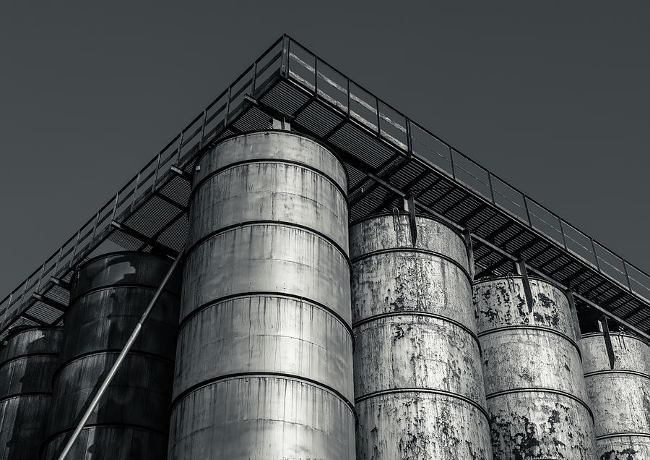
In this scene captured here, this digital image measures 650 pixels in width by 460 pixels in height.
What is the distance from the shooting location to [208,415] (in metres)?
13.3

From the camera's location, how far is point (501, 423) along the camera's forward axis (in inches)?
707

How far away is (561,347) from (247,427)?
30.8 feet

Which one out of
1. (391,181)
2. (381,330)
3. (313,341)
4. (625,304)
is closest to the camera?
(313,341)

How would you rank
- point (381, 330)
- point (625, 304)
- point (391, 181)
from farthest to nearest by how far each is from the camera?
point (625, 304), point (391, 181), point (381, 330)

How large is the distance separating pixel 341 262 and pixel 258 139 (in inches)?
123

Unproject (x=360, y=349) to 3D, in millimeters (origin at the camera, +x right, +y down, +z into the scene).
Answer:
(732, 2498, 16844)

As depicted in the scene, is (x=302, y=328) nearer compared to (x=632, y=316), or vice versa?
(x=302, y=328)

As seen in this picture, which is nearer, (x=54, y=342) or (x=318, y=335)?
(x=318, y=335)

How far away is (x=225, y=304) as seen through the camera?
566 inches

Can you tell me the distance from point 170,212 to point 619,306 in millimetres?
14152

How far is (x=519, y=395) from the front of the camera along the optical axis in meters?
18.2

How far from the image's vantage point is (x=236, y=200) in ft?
52.0

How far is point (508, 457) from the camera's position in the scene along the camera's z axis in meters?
17.4

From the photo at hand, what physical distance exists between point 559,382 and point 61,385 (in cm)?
1113

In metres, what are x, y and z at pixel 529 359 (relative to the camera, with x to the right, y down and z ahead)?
(4.74, 3.00, 18.66)

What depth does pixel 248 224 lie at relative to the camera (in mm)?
15312

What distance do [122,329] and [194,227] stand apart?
3.20 meters

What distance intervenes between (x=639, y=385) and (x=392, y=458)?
10120 millimetres

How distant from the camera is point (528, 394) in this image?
1814cm

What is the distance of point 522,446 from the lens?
57.3 ft

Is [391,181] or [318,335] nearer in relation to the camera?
[318,335]

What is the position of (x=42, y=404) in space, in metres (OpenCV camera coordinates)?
(-7.03, 4.34, 20.05)
